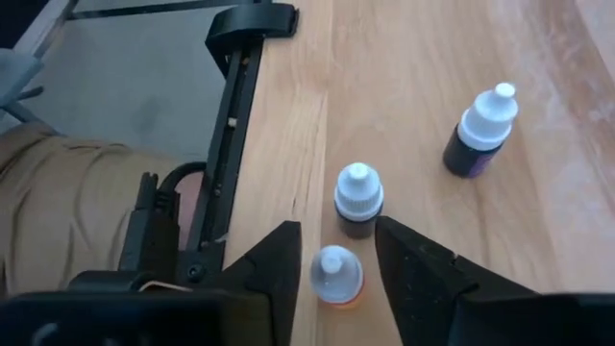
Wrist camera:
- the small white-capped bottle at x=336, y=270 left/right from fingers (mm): left: 2
